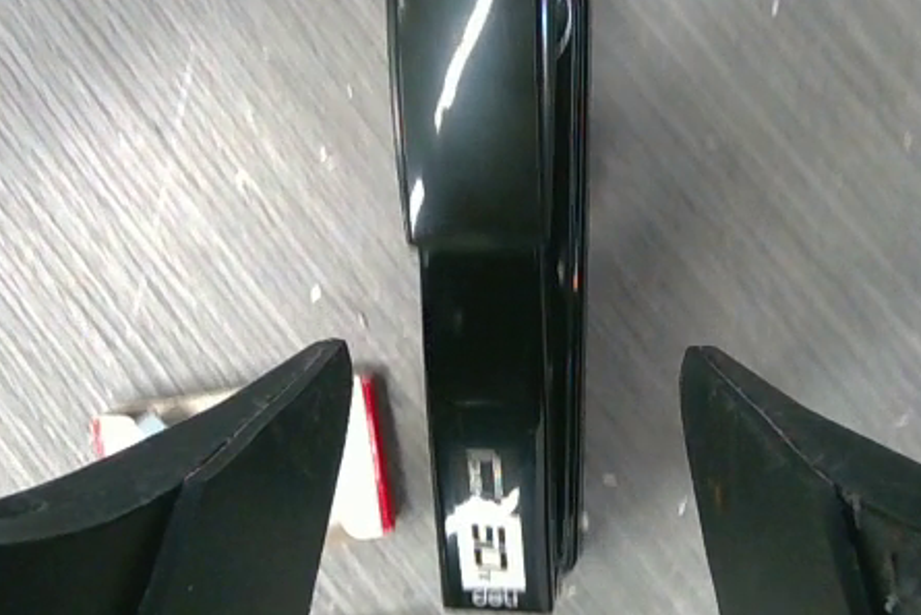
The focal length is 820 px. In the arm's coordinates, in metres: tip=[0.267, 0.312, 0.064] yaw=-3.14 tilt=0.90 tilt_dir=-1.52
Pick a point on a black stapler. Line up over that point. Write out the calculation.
Black stapler: at (487, 1)
Spot straight below the gripper: (513, 361)
Offset right in the image: about -0.002 m
Offset up in the image: about 0.059 m
Image right, in the arm's axes = (cos(yaw), sin(yaw)) = (cos(-3.14), sin(-3.14)) = (-1.000, -0.002)
Image up, in the arm's axes = (-sin(yaw), cos(yaw)) = (0.002, -1.000)
Move = offset right * image right + offset up * image up = -0.002 * (-1.000, -0.002) + 0.059 * (0.002, -1.000) = (0.002, -0.059) m
Target = tip + move = (0.267, 0.312) + (0.002, -0.059) = (0.269, 0.253) m
Distance to move = sqrt(0.002^2 + (-0.059)^2) = 0.059 m
Lined up before moving (within 0.02 m)? 0.059 >= 0.02, so no
